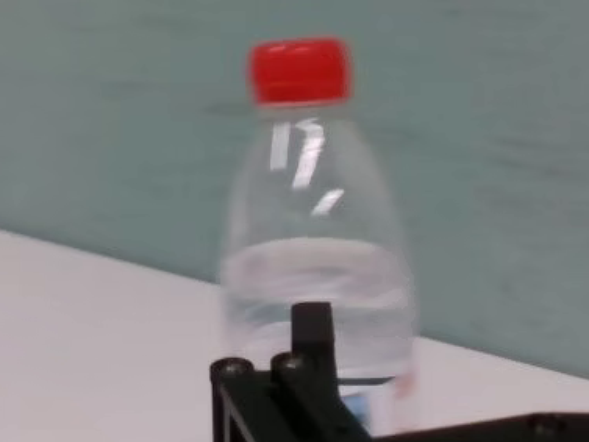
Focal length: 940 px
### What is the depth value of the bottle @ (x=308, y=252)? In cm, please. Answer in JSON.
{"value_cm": 28.7}

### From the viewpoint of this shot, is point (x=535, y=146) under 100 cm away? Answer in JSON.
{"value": true}

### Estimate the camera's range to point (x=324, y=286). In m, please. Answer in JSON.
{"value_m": 0.288}

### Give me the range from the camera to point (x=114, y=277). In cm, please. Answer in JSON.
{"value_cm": 79.9}

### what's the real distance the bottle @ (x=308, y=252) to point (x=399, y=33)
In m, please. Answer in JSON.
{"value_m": 0.342}

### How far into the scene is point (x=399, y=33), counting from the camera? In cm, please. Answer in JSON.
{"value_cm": 59.8}

